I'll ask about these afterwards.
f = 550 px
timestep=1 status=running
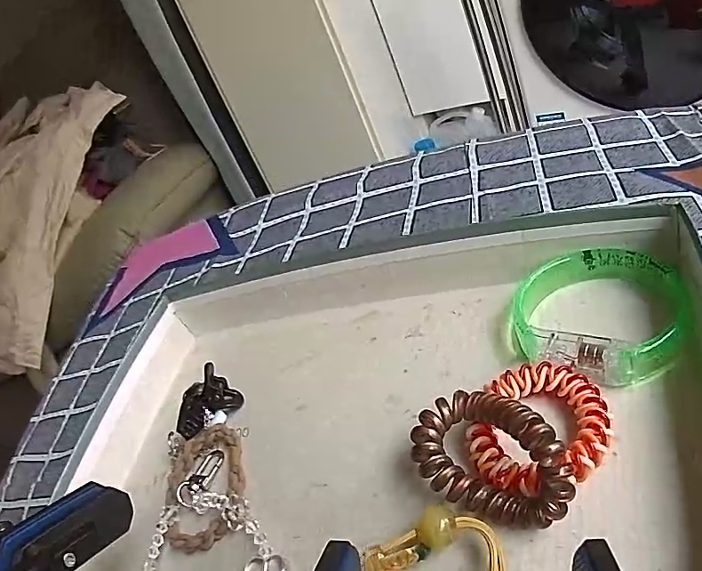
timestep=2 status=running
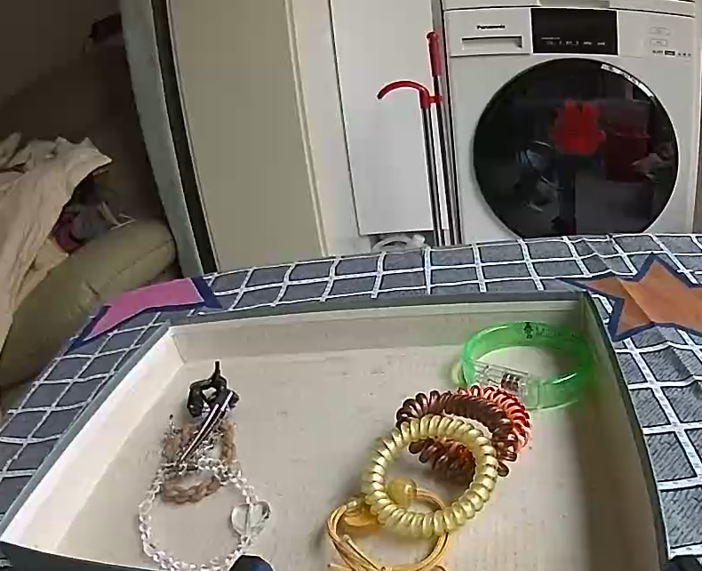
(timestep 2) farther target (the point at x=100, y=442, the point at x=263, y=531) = point at x=100, y=442
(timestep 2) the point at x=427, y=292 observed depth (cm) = 42.9
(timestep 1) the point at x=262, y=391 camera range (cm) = 26.7
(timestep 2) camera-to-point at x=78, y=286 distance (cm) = 94.1
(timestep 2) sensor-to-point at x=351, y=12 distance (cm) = 123.2
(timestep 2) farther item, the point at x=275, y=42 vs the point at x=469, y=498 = point at x=275, y=42
